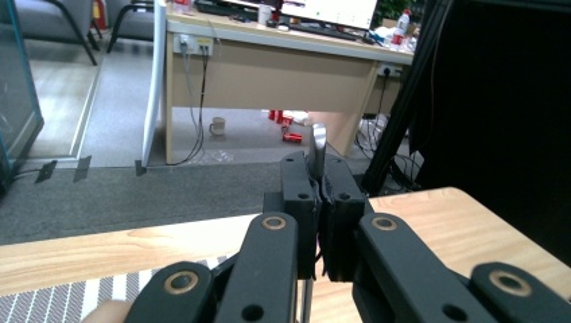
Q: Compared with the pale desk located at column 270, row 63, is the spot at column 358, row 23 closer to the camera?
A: No.
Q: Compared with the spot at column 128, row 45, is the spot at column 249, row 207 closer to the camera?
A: Yes.
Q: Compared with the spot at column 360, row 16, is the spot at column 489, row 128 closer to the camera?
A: Yes.
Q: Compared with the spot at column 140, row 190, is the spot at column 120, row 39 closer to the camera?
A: No.
